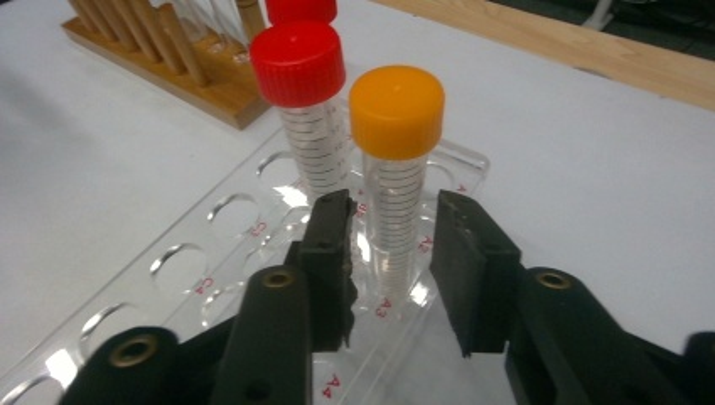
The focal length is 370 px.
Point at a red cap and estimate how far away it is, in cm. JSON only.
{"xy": [295, 51], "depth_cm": 7.8}
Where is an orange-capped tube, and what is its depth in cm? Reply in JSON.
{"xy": [395, 100], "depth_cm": 7.6}
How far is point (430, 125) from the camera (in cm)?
7.6
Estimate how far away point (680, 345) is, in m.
0.155
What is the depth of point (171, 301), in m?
0.110
